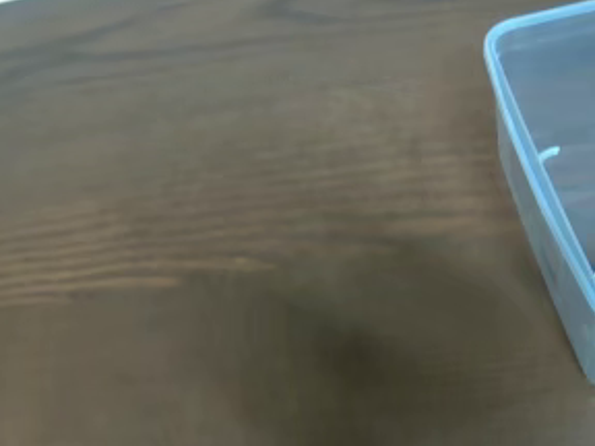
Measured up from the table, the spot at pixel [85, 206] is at zero centimetres.
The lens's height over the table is thirty-five centimetres.
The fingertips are twenty-six centimetres off the table.
